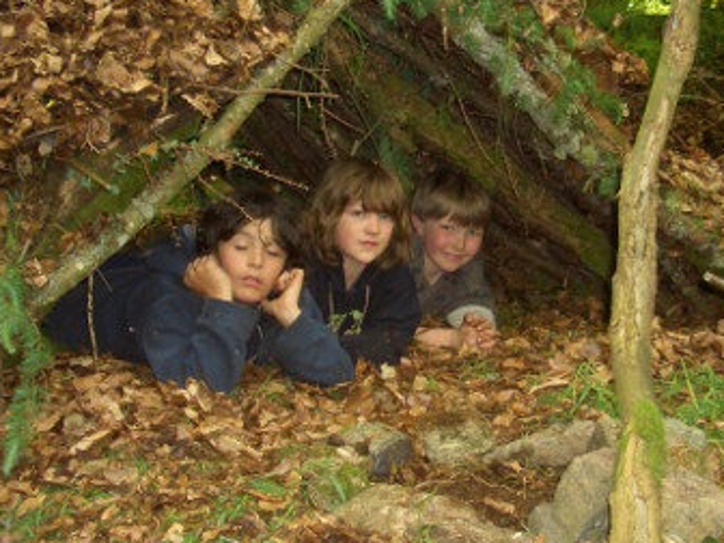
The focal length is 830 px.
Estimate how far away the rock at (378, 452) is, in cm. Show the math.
Endpoints: (356, 424), (399, 471)
Physical size ≈ 24.7 cm
Size in the image = √((399 − 356)² + (471 − 424)²) = 64 px
Distance from the camera = focal length × physical size ÷ size in the image = 830 × 24.7 ÷ 64 = 320.3 cm
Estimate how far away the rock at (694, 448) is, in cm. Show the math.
Endpoints: (664, 419), (715, 478)
Physical size ≈ 27.5 cm
Size in the image = √((715 − 664)² + (478 − 419)²) = 78 px
Distance from the camera = focal length × physical size ÷ size in the image = 830 × 27.5 ÷ 78 = 292.6 cm
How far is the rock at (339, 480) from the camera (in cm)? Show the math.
Endpoints: (302, 479), (369, 480)
Physical size ≈ 24.3 cm
Size in the image = √((369 − 302)² + (480 − 479)²) = 67 px
Distance from the camera = focal length × physical size ÷ size in the image = 830 × 24.3 ÷ 67 = 301.0 cm
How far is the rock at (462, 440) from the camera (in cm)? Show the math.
Endpoints: (421, 451), (494, 437)
Physical size ≈ 29.7 cm
Size in the image = √((494 − 421)² + (451 − 437)²) = 74 px
Distance from the camera = focal length × physical size ÷ size in the image = 830 × 29.7 ÷ 74 = 333.1 cm
